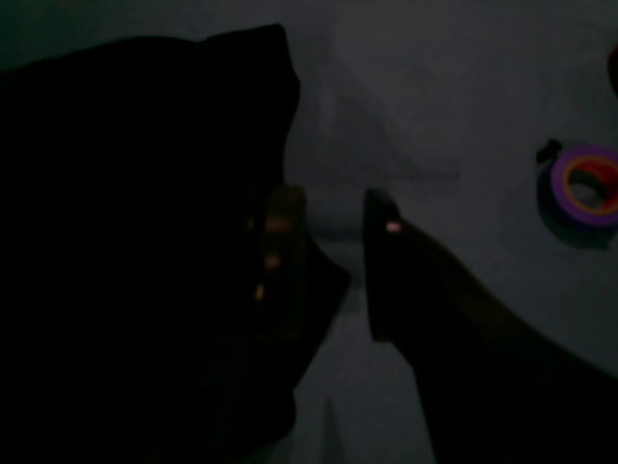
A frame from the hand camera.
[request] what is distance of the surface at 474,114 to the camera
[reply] around 22.5 cm
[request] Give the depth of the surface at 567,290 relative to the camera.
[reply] around 19.8 cm
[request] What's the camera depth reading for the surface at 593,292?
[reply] around 19.7 cm
